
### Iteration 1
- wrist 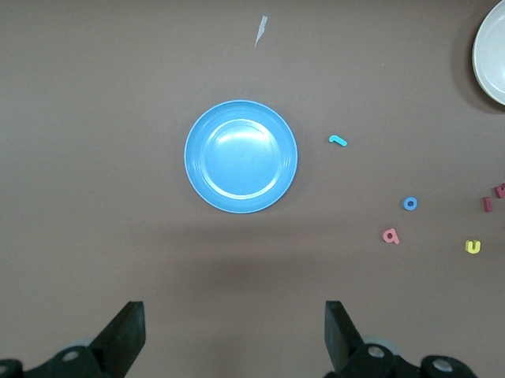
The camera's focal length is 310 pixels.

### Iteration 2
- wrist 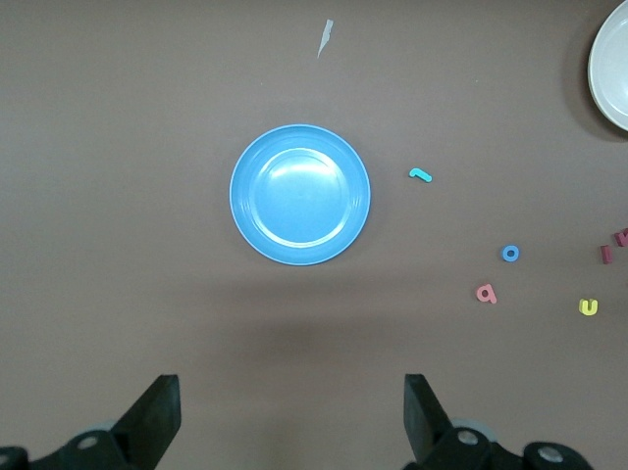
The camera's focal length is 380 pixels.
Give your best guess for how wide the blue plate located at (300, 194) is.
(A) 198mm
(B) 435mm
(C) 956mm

(A)


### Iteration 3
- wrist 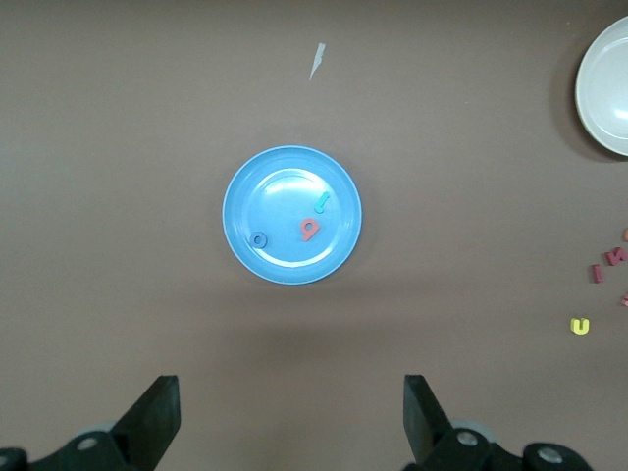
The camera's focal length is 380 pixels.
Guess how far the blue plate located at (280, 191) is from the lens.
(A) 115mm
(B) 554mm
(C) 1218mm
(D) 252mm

(B)

